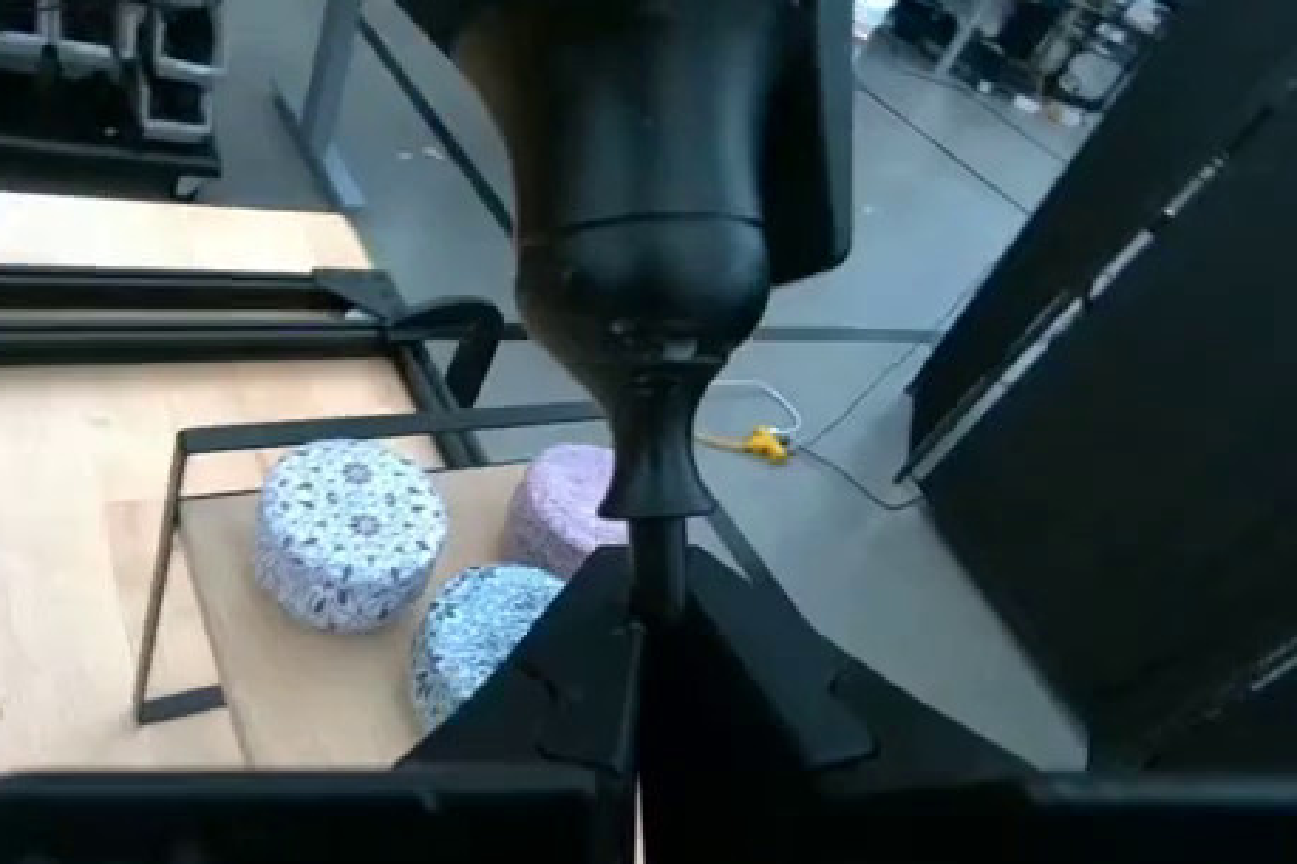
Q1. check: width of the round patterned blue-and-white tin near (352, 505) < 0.13m? Write 1 for yes and 0 for no.
A1. 1

Q2. Report the depth value at the round patterned blue-and-white tin near (352, 505). (Unit: m) Number only.
A2. 0.298

